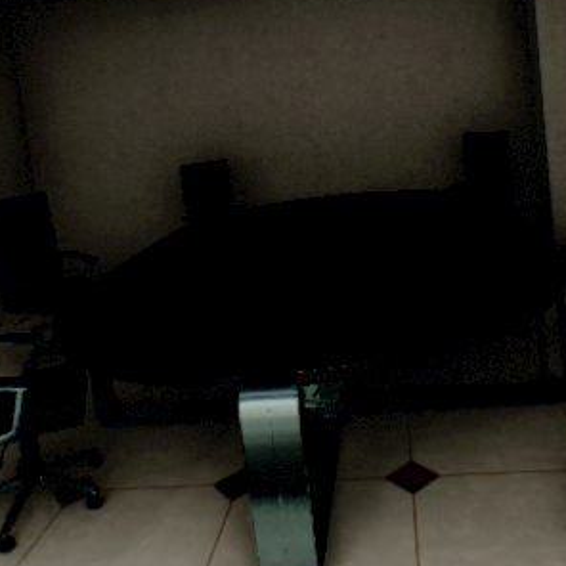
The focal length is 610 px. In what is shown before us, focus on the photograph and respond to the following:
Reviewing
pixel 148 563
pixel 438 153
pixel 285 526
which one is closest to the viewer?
pixel 285 526

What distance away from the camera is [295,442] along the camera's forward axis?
215cm

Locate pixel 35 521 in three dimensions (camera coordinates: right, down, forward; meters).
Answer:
(-1.02, 0.94, 2.91)

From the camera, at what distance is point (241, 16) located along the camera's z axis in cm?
596

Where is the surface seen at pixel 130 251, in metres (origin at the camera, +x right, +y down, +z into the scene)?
(-1.66, -0.42, 6.95)

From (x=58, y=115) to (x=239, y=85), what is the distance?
2.06 meters

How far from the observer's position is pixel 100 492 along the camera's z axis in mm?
3030

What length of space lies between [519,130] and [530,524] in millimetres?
4456

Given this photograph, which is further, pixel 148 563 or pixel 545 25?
pixel 545 25

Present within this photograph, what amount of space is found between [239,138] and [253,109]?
13.3 inches

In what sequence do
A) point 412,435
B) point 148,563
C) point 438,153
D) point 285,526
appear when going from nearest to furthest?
point 285,526, point 148,563, point 412,435, point 438,153

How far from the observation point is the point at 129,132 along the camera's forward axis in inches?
258

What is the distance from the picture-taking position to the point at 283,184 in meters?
6.43

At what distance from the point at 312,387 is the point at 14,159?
188 inches

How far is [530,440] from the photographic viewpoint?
2.88m

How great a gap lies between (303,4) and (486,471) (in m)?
4.80

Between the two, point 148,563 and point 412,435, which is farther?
point 412,435

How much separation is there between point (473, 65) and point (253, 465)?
492 cm

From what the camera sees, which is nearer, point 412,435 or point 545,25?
point 412,435

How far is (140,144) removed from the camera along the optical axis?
656 cm

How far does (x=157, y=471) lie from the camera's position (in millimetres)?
3119

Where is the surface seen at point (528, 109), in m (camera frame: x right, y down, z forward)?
(2.48, -1.75, 5.78)

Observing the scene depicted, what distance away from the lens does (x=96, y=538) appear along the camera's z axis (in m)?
2.73
